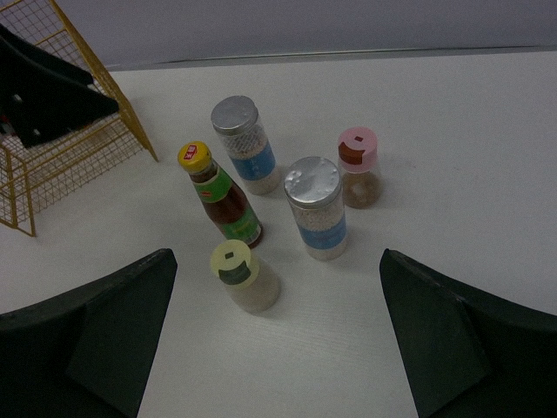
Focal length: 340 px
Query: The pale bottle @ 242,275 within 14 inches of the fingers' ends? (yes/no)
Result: Yes.
